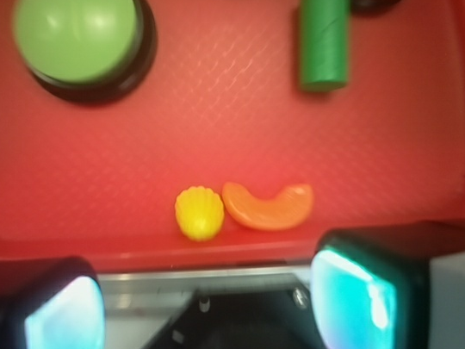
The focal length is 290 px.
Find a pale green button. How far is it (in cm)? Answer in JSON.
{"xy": [76, 21], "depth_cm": 14.8}
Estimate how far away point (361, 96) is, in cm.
19.7
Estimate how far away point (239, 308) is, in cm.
16.8
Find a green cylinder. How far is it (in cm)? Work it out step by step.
Pixel: (325, 34)
Edge pixels: (298, 34), (347, 35)
Size in the image = sqrt((347 - 298)**2 + (35 - 34)**2) = 49 px
True size ~ 2.9 cm
Distance from the camera = focal length * true size / size in the image = 290 * 2.9 / 49 = 17.2 cm
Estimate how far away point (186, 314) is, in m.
0.168
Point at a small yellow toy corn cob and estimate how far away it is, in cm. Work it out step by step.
Pixel: (199, 213)
Edge pixels: (175, 213), (224, 213)
Size in the image = 224 - 175 = 49 px
True size ~ 2.9 cm
Distance from the camera = focal length * true size / size in the image = 290 * 2.9 / 49 = 17.2 cm
